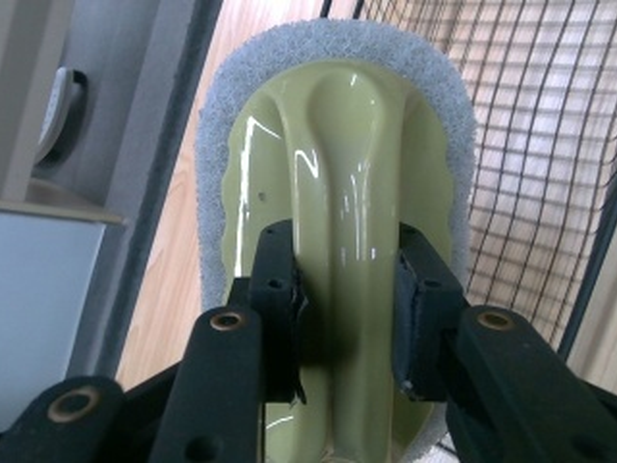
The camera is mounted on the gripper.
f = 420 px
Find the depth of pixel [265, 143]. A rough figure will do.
around 0.10 m
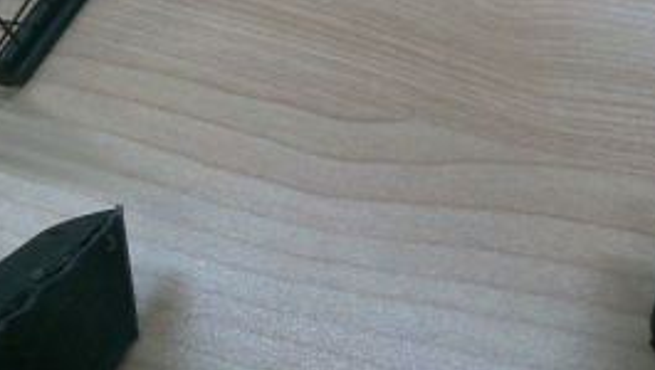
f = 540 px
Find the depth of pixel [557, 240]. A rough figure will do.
around 0.10 m
